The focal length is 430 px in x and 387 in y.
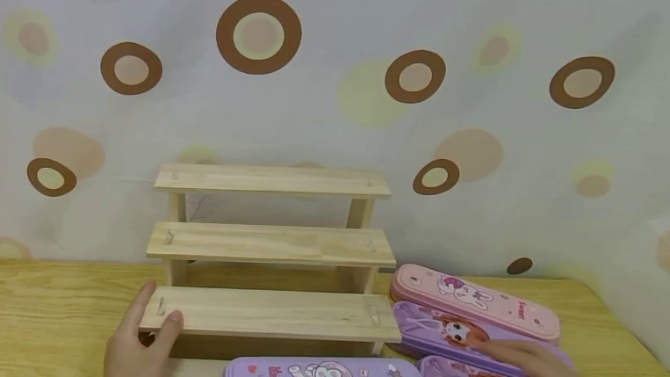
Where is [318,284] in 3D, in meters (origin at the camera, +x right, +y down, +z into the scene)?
(-0.029, 0.168, 0.715)

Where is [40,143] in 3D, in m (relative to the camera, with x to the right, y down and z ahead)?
(-0.395, -0.066, 0.521)

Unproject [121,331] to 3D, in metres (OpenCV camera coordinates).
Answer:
(-0.232, 0.176, 0.449)

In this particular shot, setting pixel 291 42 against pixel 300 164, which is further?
pixel 300 164

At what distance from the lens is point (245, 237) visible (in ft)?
1.760

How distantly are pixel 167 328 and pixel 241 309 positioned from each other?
0.089 meters

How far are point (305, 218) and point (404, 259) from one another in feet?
0.790

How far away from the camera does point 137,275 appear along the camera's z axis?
26.67 inches

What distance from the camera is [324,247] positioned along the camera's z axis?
1.779 feet

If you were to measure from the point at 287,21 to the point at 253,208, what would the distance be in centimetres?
29.8

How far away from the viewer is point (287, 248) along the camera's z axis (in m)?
0.530

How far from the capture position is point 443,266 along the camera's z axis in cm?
83.4

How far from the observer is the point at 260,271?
0.728 metres

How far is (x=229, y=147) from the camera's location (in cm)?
59.3

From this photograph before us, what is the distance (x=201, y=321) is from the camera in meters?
0.487

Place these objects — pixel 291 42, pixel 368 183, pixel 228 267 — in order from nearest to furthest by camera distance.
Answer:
pixel 291 42 → pixel 368 183 → pixel 228 267

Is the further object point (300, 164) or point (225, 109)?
point (300, 164)

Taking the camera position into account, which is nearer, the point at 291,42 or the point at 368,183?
the point at 291,42

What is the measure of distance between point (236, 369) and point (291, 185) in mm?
243

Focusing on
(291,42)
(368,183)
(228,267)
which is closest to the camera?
(291,42)

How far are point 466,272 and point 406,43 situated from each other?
474mm

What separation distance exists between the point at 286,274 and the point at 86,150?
389mm

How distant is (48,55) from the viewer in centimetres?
44.8
